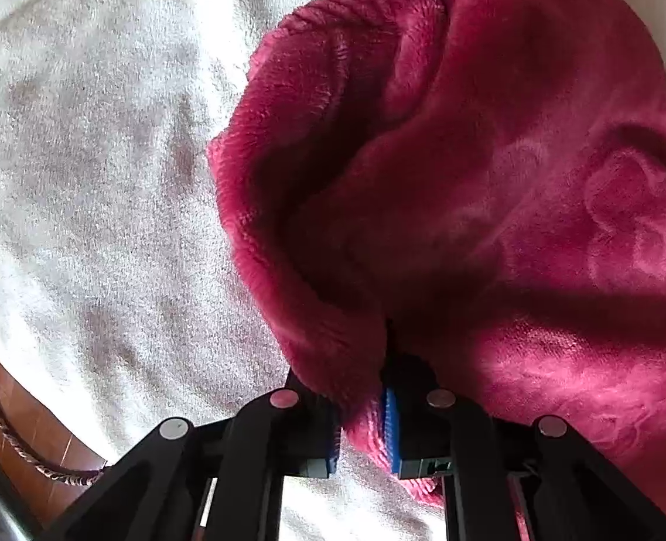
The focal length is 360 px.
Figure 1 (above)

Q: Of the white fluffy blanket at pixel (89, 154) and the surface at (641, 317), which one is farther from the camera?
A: I'd go with the white fluffy blanket at pixel (89, 154).
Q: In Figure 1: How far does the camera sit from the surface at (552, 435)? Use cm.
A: The camera is 6.2cm from the surface at (552, 435).
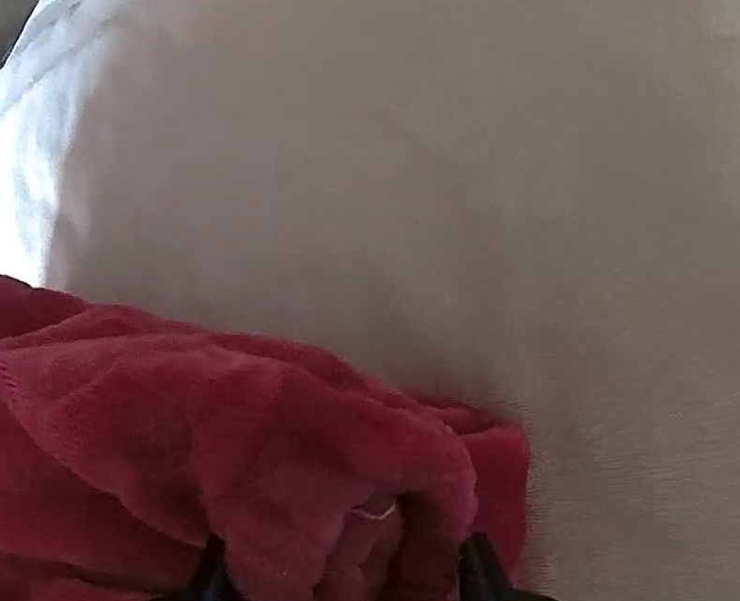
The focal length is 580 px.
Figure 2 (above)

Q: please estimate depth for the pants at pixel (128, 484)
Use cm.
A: It's about 11.5cm away.
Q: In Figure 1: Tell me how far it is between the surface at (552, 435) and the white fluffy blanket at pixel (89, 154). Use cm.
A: Roughly 21.0cm.
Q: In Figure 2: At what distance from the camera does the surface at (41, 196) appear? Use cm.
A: It's 37.3cm away.
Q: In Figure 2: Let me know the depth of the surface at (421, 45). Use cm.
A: Close to 23.7cm.
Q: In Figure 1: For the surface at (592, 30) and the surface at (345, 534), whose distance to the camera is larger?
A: the surface at (345, 534)
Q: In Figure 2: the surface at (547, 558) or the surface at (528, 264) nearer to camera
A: The surface at (547, 558) is nearer.
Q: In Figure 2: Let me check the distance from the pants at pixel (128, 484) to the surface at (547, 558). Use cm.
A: Estimated: 11.6cm.
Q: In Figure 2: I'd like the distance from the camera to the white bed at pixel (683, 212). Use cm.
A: It's about 16.2cm away.
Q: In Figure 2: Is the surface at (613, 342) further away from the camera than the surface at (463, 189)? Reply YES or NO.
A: NO
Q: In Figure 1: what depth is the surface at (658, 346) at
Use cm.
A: Depth: 11.4cm.
